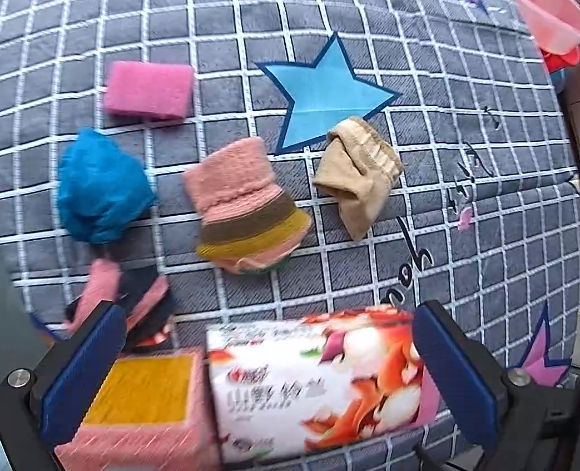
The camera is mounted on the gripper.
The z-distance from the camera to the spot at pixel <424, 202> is 0.300 m.
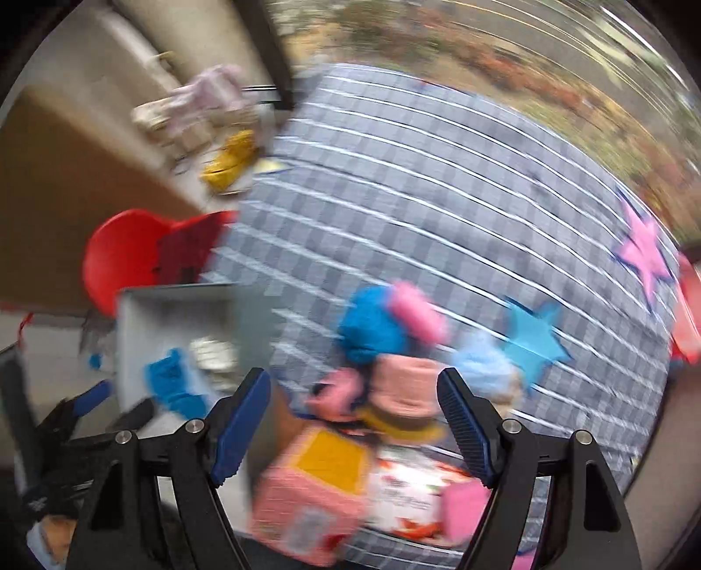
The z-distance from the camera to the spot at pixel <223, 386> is 0.298 m.
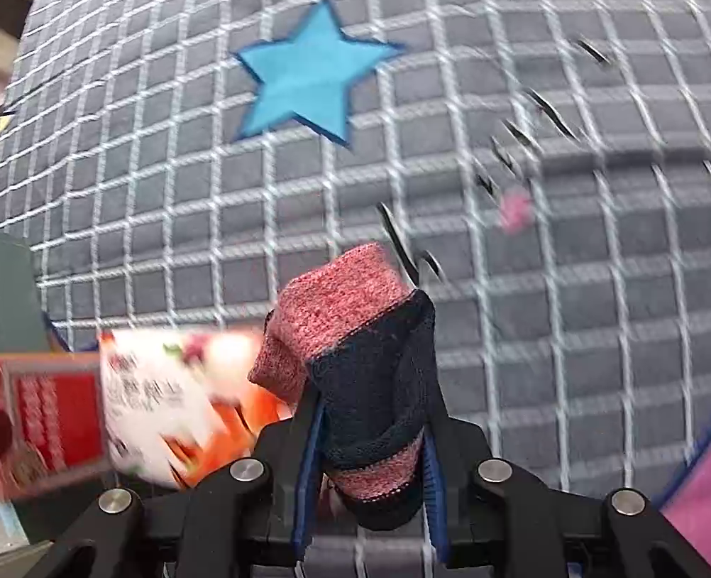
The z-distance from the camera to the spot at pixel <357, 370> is 0.100 m.
